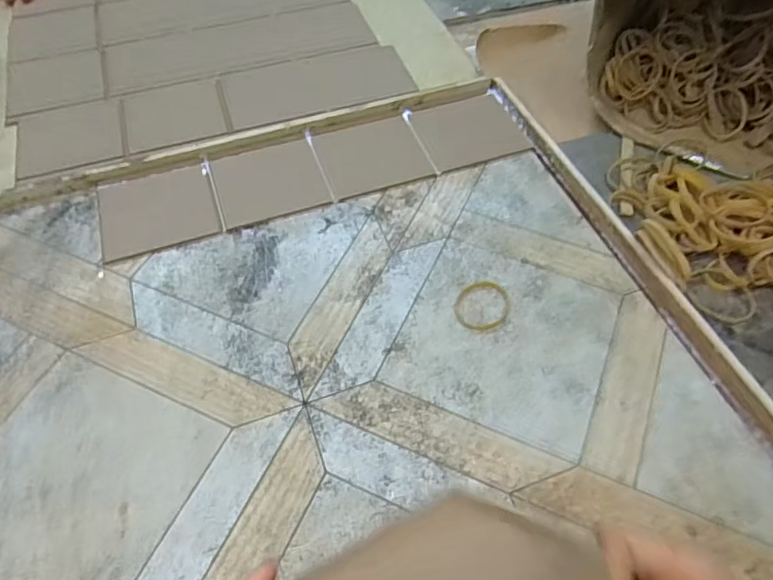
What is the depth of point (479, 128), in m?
0.59
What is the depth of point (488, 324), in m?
0.47
